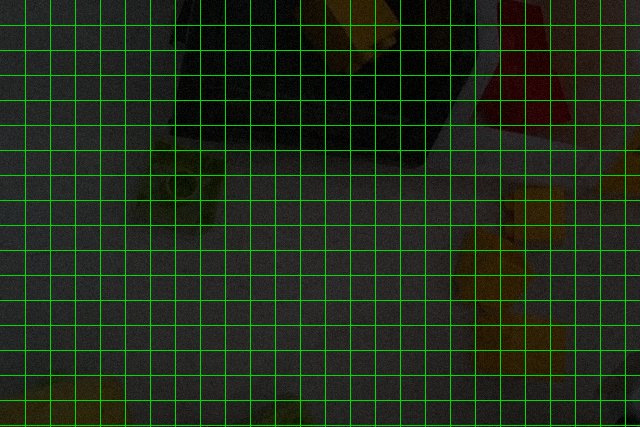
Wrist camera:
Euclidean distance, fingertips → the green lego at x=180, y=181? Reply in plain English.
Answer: The green lego at x=180, y=181 is 17.4 cm away.
